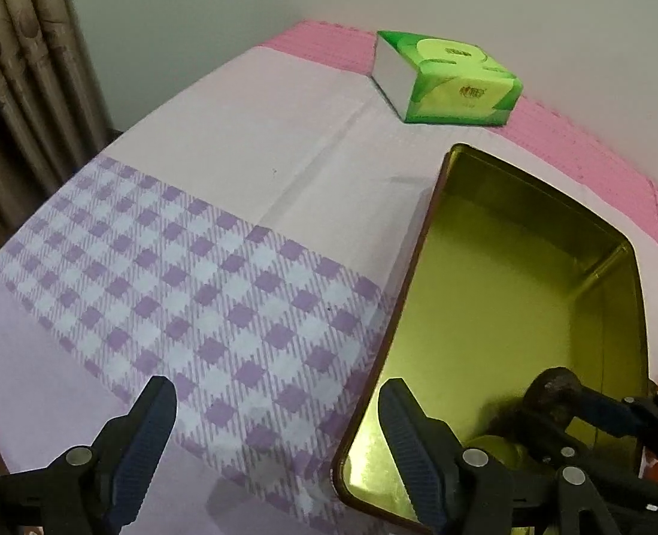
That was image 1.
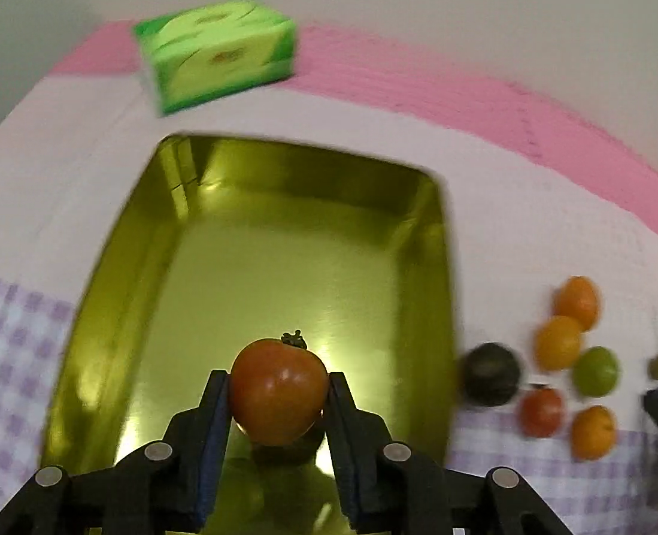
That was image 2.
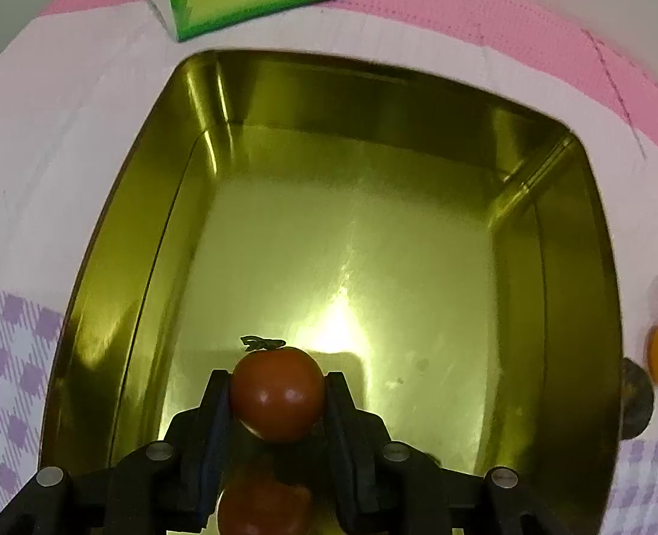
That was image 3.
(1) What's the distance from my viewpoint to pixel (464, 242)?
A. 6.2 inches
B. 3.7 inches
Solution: A
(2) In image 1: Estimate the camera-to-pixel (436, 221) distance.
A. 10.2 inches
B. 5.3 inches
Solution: A
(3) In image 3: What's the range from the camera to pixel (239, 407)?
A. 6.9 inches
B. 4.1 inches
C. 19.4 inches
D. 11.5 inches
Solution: B
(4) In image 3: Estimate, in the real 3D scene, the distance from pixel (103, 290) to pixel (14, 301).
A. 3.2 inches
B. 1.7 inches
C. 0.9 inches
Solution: A
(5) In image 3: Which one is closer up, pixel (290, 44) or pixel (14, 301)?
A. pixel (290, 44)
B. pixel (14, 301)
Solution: B
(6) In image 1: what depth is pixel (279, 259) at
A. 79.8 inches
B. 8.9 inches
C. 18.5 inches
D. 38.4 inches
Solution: B
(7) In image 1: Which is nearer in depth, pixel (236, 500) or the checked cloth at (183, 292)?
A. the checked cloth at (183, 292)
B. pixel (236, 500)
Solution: B
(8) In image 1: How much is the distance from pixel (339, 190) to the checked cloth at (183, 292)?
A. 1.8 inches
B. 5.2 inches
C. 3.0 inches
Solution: B
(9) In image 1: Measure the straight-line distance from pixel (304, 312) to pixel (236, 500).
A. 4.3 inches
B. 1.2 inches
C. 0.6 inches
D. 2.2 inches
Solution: A
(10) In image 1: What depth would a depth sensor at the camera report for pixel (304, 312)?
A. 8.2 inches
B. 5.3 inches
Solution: A
